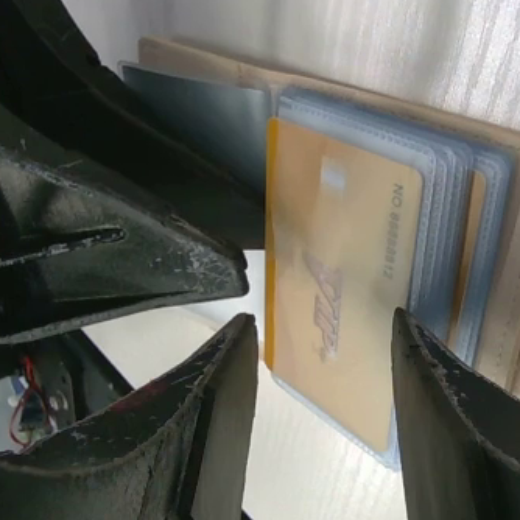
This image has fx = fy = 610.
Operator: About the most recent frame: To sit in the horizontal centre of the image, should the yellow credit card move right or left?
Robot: Left.
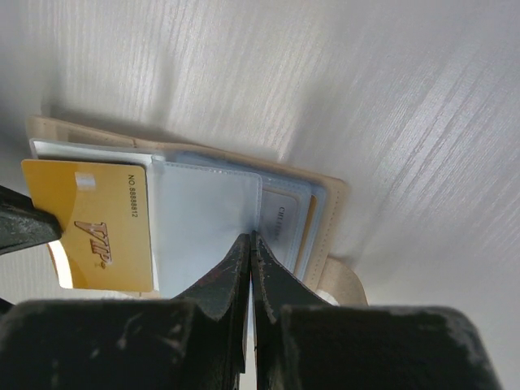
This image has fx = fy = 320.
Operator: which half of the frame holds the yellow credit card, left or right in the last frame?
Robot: Left.
